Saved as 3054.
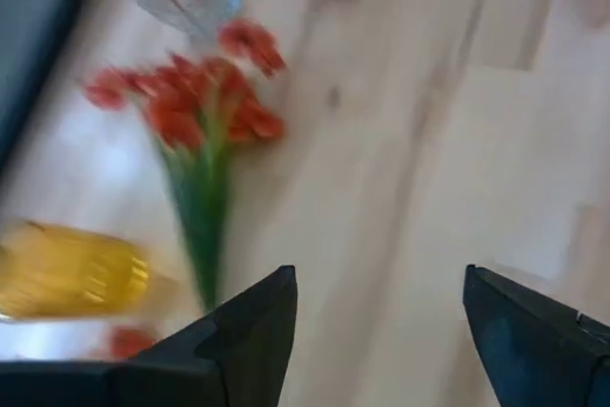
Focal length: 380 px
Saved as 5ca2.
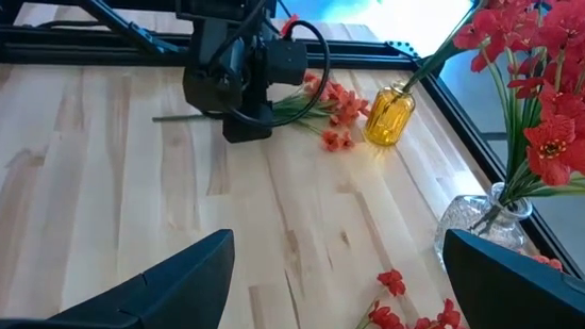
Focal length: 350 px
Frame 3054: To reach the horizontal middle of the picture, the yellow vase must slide right.
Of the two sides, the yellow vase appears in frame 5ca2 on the right.
